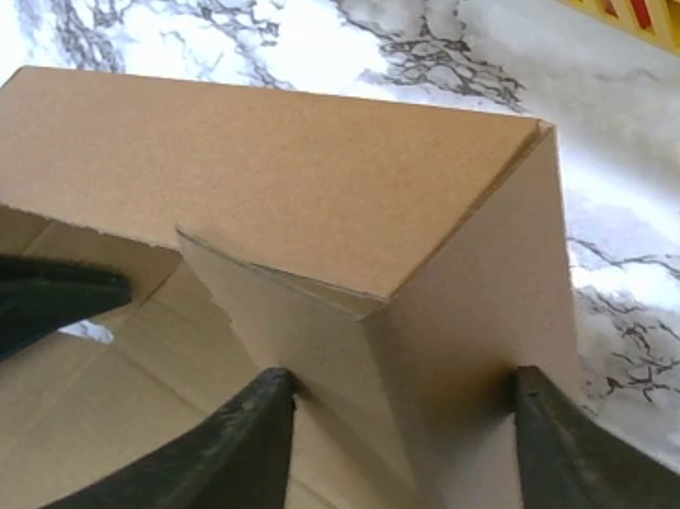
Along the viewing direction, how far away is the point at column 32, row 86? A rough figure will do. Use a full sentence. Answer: The camera is separated from the point at column 32, row 86 by 9 inches.
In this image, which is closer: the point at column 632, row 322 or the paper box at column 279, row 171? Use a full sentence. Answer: Of the point at column 632, row 322 and the paper box at column 279, row 171, the one in front from the camera's view is the paper box at column 279, row 171.
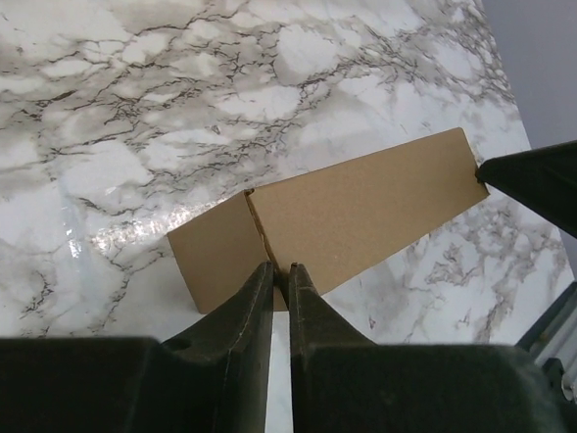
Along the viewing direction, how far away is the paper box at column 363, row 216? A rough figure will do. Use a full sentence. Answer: The camera is separated from the paper box at column 363, row 216 by 7 inches.
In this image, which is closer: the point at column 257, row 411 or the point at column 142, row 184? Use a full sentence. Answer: Of the point at column 257, row 411 and the point at column 142, row 184, the one in front from the camera's view is the point at column 257, row 411.
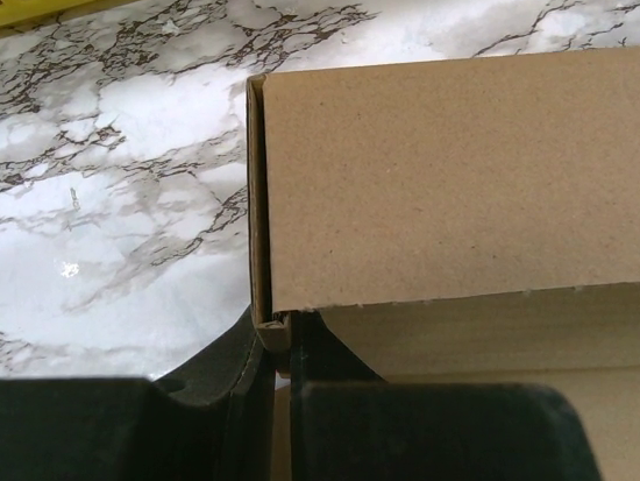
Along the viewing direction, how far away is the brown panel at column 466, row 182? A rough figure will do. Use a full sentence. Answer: The camera is separated from the brown panel at column 466, row 182 by 4 inches.
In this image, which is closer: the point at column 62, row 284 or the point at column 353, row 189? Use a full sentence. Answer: Of the point at column 62, row 284 and the point at column 353, row 189, the one in front from the camera's view is the point at column 353, row 189.
